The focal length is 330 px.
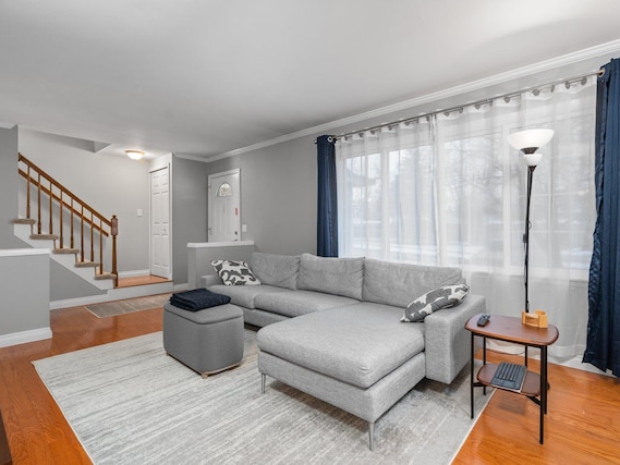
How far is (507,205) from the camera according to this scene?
2.86 metres

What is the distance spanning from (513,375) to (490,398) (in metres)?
0.35

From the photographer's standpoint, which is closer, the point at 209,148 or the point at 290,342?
the point at 290,342

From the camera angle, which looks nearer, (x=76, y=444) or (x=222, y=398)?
(x=76, y=444)

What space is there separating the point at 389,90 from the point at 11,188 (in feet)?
16.9

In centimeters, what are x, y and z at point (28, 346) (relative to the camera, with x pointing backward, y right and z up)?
(-348, -284, -116)

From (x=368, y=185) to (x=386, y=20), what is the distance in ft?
6.38

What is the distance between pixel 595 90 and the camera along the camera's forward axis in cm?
247

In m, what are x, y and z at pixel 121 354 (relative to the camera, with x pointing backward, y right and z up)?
(-3.23, -1.79, -1.16)

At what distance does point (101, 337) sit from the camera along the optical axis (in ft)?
12.4

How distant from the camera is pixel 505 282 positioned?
291 cm

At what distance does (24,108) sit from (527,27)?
16.6 ft

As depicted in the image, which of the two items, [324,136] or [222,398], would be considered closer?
[222,398]

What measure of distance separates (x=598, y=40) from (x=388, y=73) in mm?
1577

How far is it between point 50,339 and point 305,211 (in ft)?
10.8

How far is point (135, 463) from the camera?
174 centimetres

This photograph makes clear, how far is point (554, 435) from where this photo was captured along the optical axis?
1851 millimetres

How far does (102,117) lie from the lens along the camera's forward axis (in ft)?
13.7

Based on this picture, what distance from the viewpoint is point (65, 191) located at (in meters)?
5.44

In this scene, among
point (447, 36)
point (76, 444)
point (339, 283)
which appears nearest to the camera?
point (76, 444)

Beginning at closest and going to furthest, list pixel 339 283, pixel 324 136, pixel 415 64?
pixel 415 64 → pixel 339 283 → pixel 324 136

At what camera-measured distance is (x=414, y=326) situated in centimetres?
236

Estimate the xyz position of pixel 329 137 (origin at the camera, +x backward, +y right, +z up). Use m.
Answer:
(-4.26, 0.26, 1.23)
